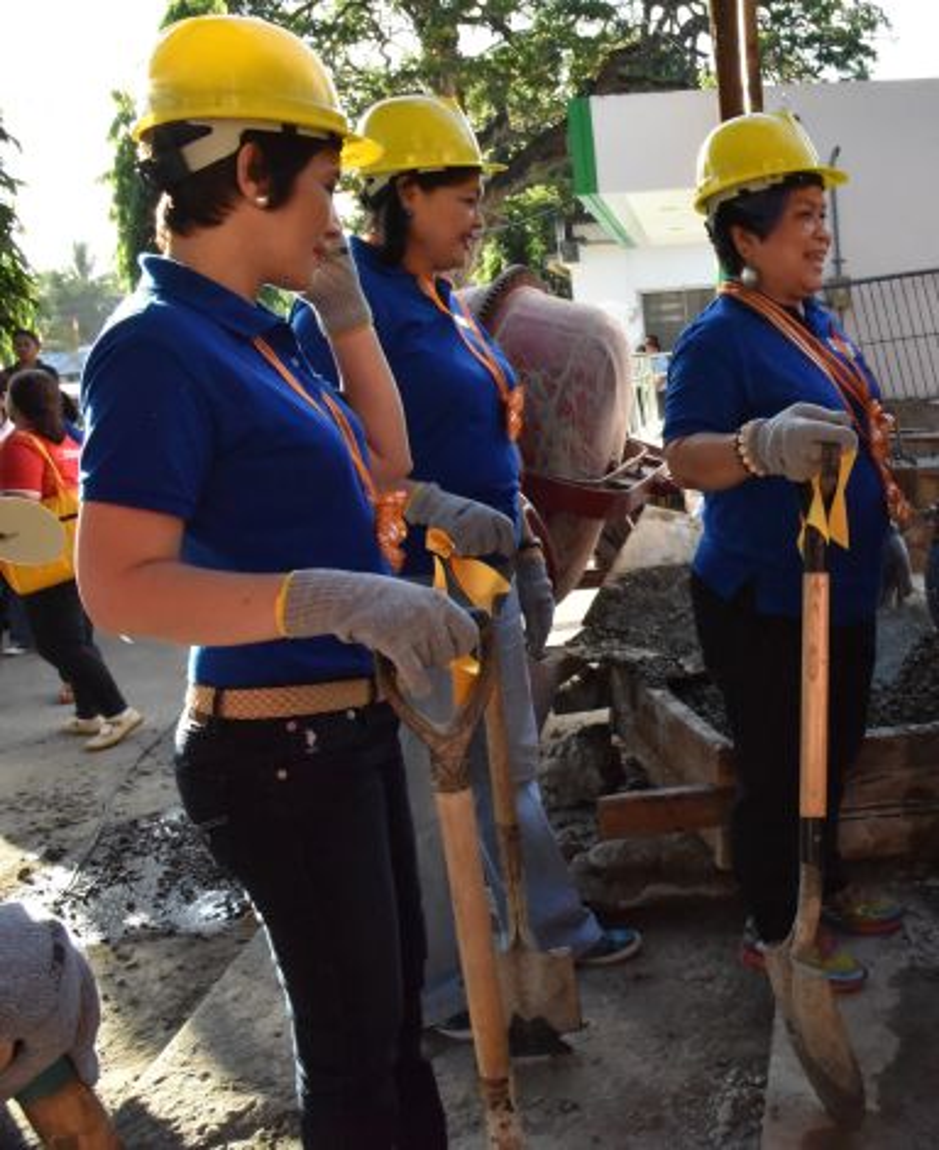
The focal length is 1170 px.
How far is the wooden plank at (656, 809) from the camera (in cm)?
301.4
